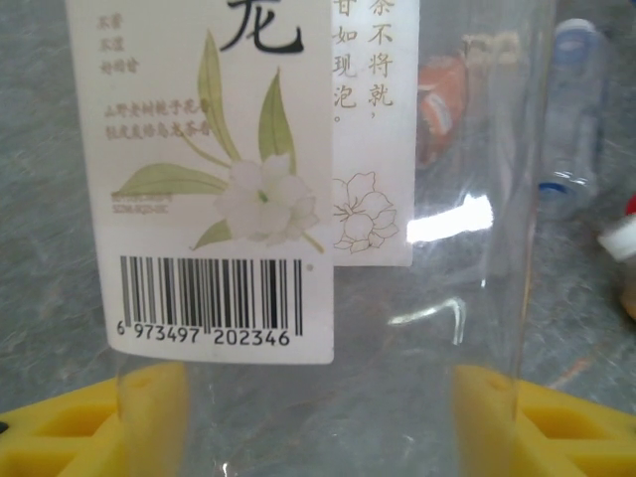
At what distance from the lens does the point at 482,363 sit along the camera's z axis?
0.25 metres

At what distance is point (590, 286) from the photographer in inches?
10.94

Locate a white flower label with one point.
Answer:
(248, 179)

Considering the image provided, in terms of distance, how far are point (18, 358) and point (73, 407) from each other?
198 mm

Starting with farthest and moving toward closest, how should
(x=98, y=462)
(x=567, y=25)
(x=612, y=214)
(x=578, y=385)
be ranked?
(x=567, y=25) → (x=612, y=214) → (x=578, y=385) → (x=98, y=462)

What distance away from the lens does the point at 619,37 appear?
390 millimetres

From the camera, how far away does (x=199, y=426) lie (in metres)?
0.22

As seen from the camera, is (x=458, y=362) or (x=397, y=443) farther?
(x=458, y=362)

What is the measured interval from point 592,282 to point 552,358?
7.0 centimetres

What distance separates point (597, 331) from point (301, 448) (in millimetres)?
214

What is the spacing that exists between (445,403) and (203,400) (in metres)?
0.15

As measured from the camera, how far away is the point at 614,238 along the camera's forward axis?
25.6cm

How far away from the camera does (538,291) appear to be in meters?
0.27

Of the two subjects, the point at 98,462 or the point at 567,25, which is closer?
the point at 98,462

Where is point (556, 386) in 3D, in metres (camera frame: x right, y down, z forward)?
(0.155, 0.094, 0.248)

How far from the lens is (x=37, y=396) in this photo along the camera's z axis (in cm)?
21.4

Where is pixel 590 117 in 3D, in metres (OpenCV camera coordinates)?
(0.194, -0.085, 0.270)

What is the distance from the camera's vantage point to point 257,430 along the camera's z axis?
22.0 centimetres
